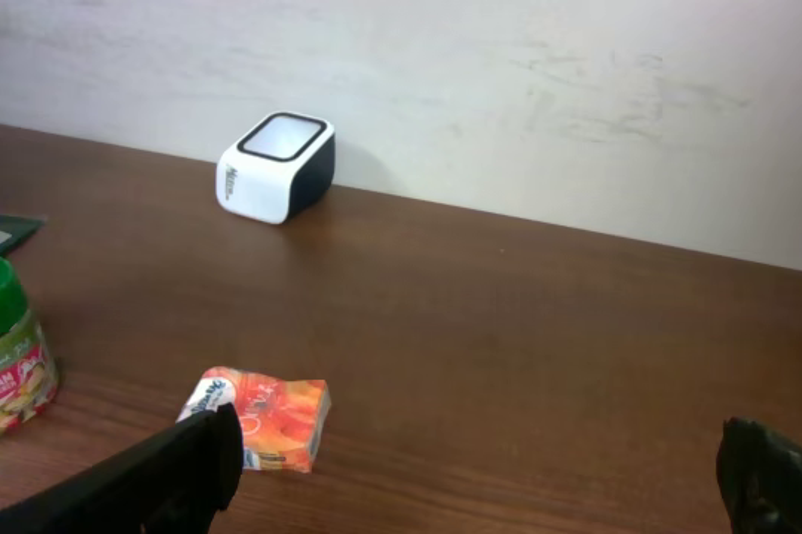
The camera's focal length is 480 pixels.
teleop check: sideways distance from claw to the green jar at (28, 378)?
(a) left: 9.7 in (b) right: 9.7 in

a

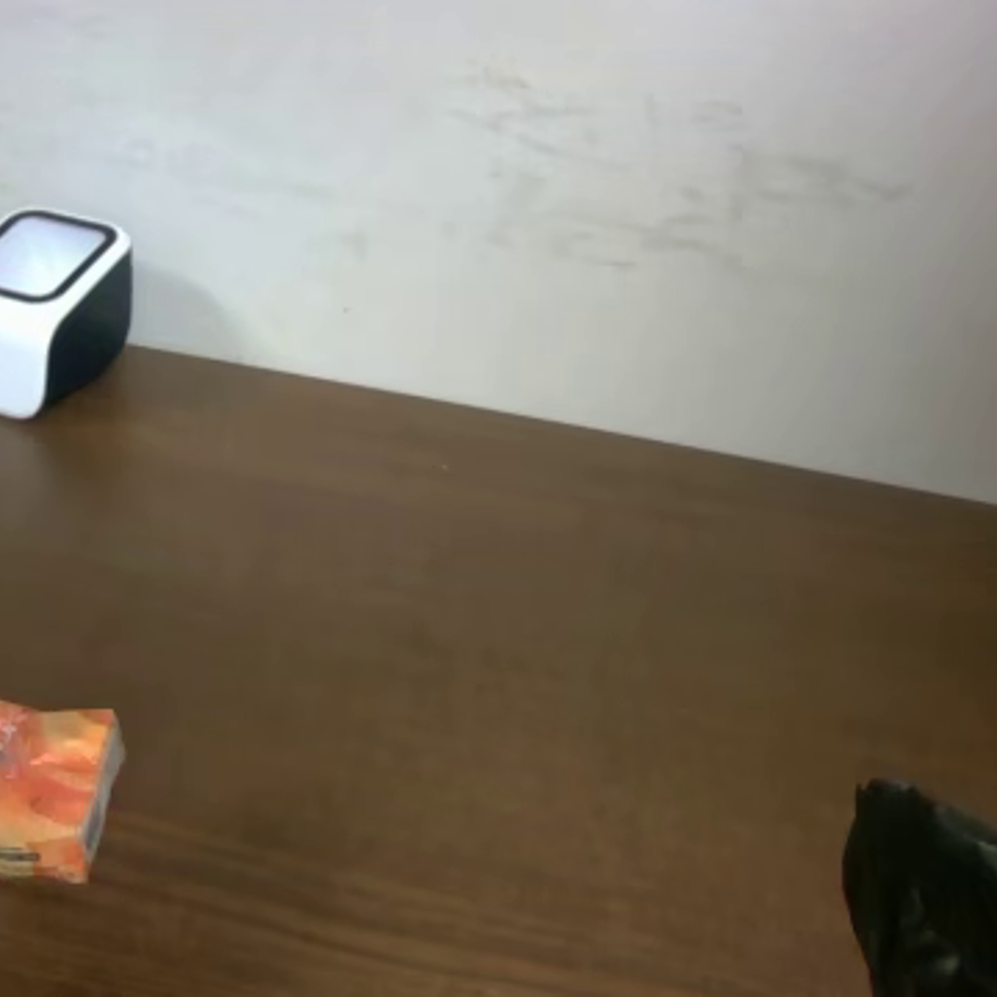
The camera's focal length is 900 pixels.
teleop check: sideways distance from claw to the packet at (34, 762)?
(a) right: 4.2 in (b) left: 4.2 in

b

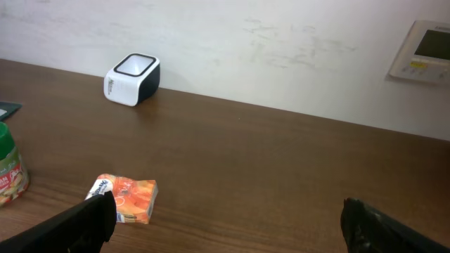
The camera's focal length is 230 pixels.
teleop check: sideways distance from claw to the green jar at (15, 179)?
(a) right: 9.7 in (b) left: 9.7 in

b

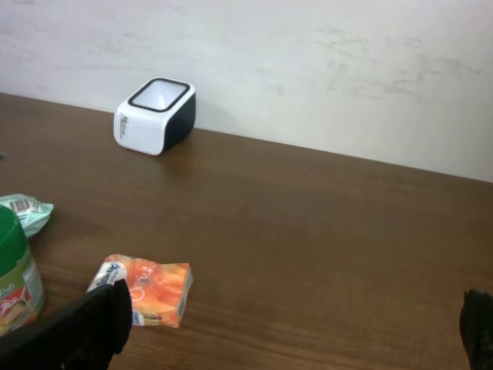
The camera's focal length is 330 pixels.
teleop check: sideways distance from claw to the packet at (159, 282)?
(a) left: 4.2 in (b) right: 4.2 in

a

